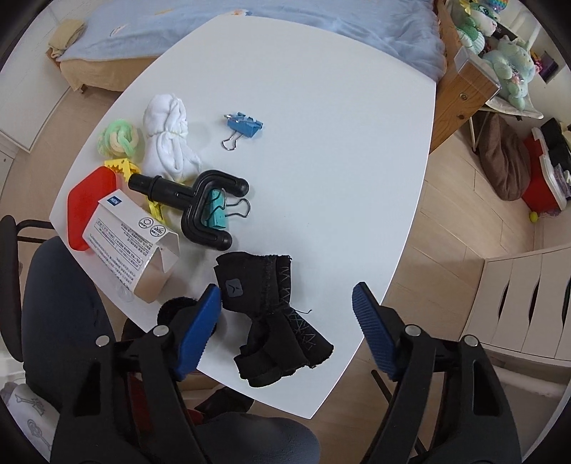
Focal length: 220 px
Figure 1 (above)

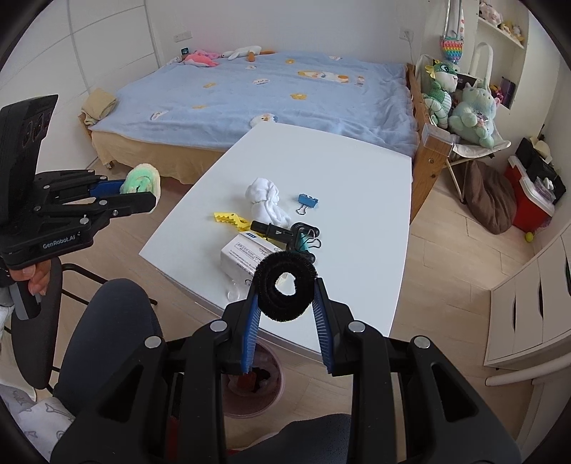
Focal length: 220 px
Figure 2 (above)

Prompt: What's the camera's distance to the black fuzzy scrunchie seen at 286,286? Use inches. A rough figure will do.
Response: About 10 inches from the camera.

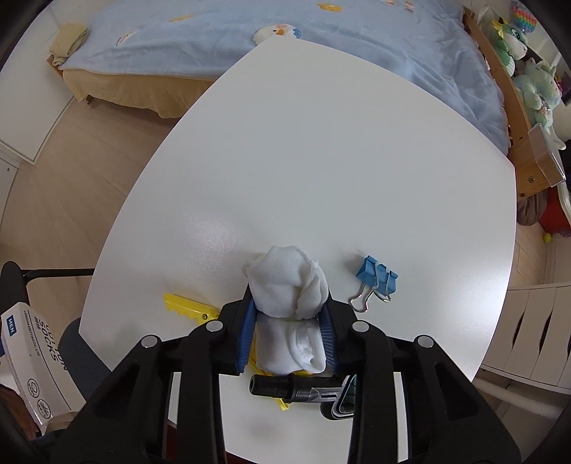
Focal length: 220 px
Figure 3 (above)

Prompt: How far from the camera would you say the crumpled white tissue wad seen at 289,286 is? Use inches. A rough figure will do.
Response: It's 4 inches away.

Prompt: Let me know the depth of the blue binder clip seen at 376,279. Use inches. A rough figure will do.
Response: It's about 5 inches away.

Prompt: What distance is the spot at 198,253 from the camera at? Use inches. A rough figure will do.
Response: About 5 inches.

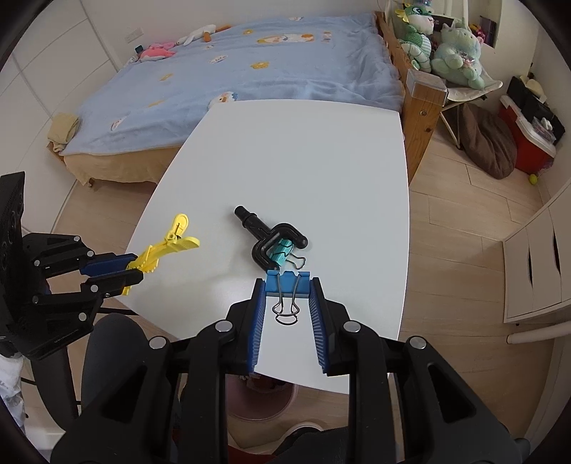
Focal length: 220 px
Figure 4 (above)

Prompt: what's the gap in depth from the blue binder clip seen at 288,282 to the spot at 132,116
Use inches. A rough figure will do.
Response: 17 inches.

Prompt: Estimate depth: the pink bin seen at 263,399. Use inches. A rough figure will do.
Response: It's roughly 19 inches from the lens.

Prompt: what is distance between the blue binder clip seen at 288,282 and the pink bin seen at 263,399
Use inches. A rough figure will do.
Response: About 22 inches, straight-line.

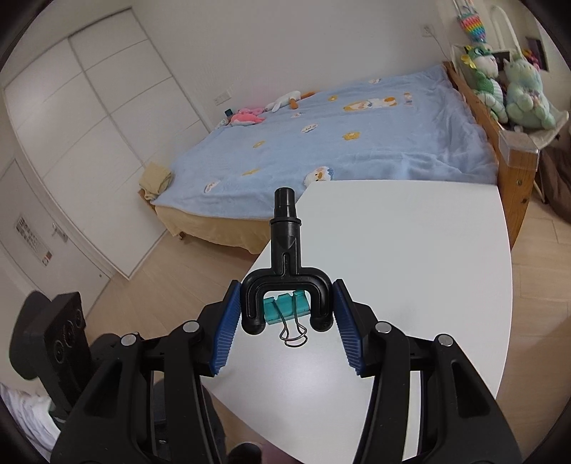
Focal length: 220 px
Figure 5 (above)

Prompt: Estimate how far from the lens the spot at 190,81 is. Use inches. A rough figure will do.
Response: 69 inches from the camera.

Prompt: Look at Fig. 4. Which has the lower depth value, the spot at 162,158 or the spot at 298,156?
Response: It looks like the spot at 298,156 is nearer.

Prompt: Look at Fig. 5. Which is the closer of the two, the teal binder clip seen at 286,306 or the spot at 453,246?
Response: The nearer one is the teal binder clip seen at 286,306.

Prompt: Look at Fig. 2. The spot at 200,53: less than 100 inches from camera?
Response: Yes.

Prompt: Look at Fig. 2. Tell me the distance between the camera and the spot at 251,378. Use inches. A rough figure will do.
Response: I'd say 20 inches.

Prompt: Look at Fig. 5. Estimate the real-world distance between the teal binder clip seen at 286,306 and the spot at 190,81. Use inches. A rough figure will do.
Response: ~99 inches

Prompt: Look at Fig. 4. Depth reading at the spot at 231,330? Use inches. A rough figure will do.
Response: Roughly 3 inches from the viewpoint.

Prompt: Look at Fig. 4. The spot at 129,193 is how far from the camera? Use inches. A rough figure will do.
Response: 40 inches from the camera.

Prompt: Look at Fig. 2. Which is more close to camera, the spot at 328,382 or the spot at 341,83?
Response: The spot at 328,382 is nearer the lens.

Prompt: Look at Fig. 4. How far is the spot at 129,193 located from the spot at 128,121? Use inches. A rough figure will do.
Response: The distance is about 23 inches.

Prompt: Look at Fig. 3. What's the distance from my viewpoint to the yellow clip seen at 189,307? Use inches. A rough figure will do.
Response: Maybe 5 inches.

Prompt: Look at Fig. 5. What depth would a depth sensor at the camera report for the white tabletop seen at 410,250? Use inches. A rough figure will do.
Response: Its depth is about 9 inches.

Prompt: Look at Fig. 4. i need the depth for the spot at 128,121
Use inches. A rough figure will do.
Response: Looks like 22 inches.

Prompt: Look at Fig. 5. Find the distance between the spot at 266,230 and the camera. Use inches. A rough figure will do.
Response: Roughly 27 inches.

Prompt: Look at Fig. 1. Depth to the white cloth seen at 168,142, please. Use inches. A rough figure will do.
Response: I'd say 5 inches.

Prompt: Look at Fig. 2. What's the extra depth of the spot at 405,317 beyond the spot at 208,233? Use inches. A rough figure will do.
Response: 14 inches farther.

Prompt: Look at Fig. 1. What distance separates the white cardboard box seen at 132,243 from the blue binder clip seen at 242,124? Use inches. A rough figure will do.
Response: I'd say 5 inches.

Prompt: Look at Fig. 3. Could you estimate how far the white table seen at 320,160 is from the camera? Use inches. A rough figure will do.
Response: About 6 inches from the camera.

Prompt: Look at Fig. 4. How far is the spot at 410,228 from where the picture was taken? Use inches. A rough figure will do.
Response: The spot at 410,228 sits about 27 inches away.

